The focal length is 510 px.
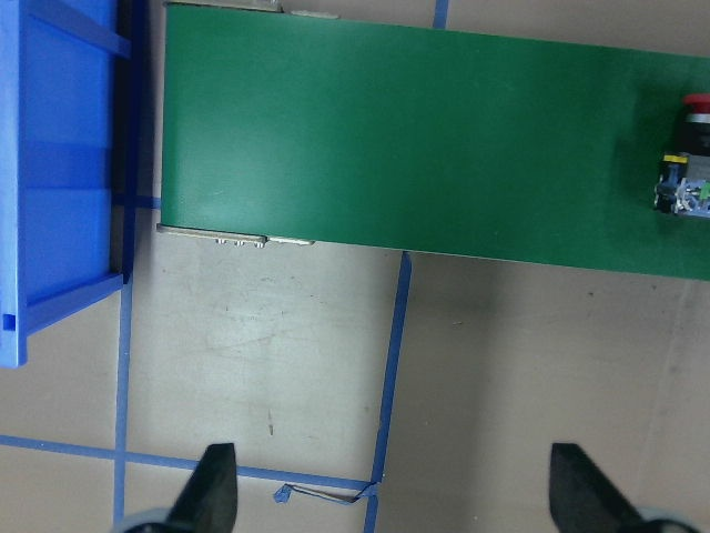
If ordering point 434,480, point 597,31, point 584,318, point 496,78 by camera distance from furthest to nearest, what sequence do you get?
1. point 434,480
2. point 584,318
3. point 597,31
4. point 496,78

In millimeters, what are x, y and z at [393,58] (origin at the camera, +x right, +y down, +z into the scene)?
(24, -141, 344)

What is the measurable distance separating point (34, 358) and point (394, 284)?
330mm

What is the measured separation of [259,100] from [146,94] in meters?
0.125

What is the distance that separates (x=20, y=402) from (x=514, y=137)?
0.483 m

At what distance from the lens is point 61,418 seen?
1.552ft

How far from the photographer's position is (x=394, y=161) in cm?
35.7

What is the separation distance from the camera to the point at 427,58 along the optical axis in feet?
1.128

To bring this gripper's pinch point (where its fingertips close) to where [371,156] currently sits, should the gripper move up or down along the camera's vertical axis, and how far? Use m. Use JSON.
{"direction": "up", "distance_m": 0.136}

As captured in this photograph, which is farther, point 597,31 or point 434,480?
point 434,480

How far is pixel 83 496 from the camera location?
487 millimetres

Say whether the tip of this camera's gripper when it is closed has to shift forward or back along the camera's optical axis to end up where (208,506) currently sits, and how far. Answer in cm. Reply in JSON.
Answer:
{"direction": "back", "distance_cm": 4.2}

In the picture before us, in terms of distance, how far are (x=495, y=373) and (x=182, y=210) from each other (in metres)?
0.294

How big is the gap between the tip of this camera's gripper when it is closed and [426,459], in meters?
0.336

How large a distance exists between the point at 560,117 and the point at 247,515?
43.6 centimetres

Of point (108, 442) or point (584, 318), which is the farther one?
point (108, 442)

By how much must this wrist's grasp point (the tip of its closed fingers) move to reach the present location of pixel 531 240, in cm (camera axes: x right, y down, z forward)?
(11.1, -7.7, 20.4)

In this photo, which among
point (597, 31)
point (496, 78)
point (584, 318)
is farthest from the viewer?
point (584, 318)

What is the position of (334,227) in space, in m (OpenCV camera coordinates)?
(-0.017, -0.030, 0.366)

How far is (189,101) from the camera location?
0.352m

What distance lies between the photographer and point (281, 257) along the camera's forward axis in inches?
17.31

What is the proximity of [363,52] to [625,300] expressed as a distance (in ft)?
0.979

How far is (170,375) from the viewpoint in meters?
0.462

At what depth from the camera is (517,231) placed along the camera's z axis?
36.4 centimetres

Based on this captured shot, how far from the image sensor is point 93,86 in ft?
1.243

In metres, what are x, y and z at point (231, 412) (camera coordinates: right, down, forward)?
(-0.115, 0.131, 0.467)
